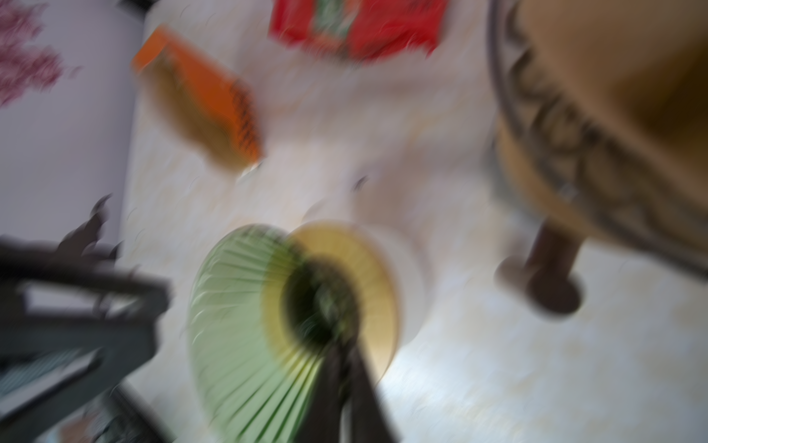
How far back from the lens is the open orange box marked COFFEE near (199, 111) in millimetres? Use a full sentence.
The distance from the camera to the open orange box marked COFFEE near (199, 111) is 272 millimeters.
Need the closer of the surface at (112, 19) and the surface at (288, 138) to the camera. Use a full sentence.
When the surface at (112, 19) and the surface at (288, 138) are compared by distance to the camera, the closer is the surface at (288, 138).
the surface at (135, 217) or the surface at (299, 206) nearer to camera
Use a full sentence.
Checking the surface at (135, 217) against the surface at (299, 206), the one with less depth is the surface at (299, 206).
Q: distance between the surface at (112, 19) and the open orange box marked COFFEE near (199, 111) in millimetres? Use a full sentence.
The segment joining the surface at (112, 19) and the open orange box marked COFFEE near (199, 111) has a length of 476 millimeters.
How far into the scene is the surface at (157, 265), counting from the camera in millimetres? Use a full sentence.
The surface at (157, 265) lies at roughly 440 millimeters from the camera.
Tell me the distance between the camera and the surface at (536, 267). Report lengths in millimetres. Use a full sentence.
The surface at (536, 267) has a depth from the camera of 118 millimeters.
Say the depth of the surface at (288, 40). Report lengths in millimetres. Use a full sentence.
The surface at (288, 40) has a depth from the camera of 288 millimeters.
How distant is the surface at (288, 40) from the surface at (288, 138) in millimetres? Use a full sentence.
A straight line from the surface at (288, 138) to the surface at (288, 40) would be 104 millimeters long.
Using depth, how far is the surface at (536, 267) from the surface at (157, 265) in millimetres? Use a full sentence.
The 3D distance between the surface at (536, 267) and the surface at (157, 265) comes to 535 millimeters.
